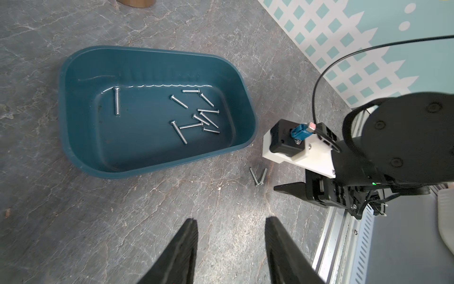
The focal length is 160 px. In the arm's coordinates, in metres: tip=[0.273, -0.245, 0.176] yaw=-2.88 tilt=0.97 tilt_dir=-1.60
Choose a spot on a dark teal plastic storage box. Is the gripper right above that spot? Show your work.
Dark teal plastic storage box: at (126, 145)
Spot straight below the gripper: (185, 222)
Offset right in the picture ≈ -0.096 m
Offset up in the picture ≈ 0.095 m
Picture right, in the arm's axes = (cos(yaw), sin(yaw)) = (cos(-2.88), sin(-2.88)) = (-0.966, -0.259)
Picture up, in the arm's axes = (-sin(yaw), cos(yaw)) = (0.259, -0.966)
Move = offset right · picture right + offset up · picture up = -0.096 · (-0.966, -0.259) + 0.095 · (0.259, -0.966) = (0.117, -0.067) m
Goal = tip + move = (0.273, -0.245) + (0.117, -0.067) = (0.390, -0.312) m
Distance to move = √(0.117² + (-0.067)²) = 0.135 m
Lined up (within 0.02 m)? 0.135 ≥ 0.02, so no
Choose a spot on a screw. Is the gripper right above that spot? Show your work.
Screw: at (172, 97)
Spot straight below the gripper: (185, 222)
Offset right in the picture ≈ -0.045 m
Offset up in the picture ≈ 0.186 m
Picture right, in the arm's axes = (cos(yaw), sin(yaw)) = (cos(-2.88), sin(-2.88)) = (-0.966, -0.259)
Picture up, in the arm's axes = (-sin(yaw), cos(yaw)) = (0.259, -0.966)
Move = offset right · picture right + offset up · picture up = -0.045 · (-0.966, -0.259) + 0.186 · (0.259, -0.966) = (0.092, -0.168) m
Goal = tip + move = (0.273, -0.245) + (0.092, -0.168) = (0.365, -0.413) m
Distance to move = √(0.092² + (-0.168)²) = 0.192 m
Lined up (within 0.02 m)? 0.192 ≥ 0.02, so no
